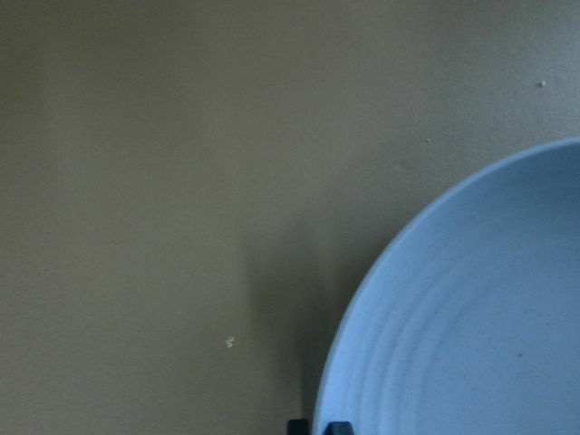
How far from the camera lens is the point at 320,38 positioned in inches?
6.91

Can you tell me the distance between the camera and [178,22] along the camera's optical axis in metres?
0.171

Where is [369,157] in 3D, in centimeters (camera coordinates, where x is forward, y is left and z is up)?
(17.3, -3.2, 2.6)

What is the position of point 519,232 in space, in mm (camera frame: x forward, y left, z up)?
(167, -91, -5)

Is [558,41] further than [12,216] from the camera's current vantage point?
Yes

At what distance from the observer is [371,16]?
0.584 feet

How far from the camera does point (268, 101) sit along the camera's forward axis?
172 mm

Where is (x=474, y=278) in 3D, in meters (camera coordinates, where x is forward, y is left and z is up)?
(0.166, -0.073, -0.023)

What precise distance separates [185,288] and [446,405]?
0.110 metres

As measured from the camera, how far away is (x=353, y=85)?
0.175m

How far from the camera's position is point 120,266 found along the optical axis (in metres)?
0.162

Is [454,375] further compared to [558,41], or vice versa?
[558,41]

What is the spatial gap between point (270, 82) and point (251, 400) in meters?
0.126

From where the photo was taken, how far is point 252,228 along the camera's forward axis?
0.548 ft

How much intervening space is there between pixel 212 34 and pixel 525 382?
0.613 ft

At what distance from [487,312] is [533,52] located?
0.114 metres

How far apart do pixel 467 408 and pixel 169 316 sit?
12.0 cm

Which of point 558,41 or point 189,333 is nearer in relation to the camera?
point 189,333

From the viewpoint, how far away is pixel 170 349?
161mm

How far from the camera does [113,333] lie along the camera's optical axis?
0.160 meters

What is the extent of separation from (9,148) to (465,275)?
0.601ft
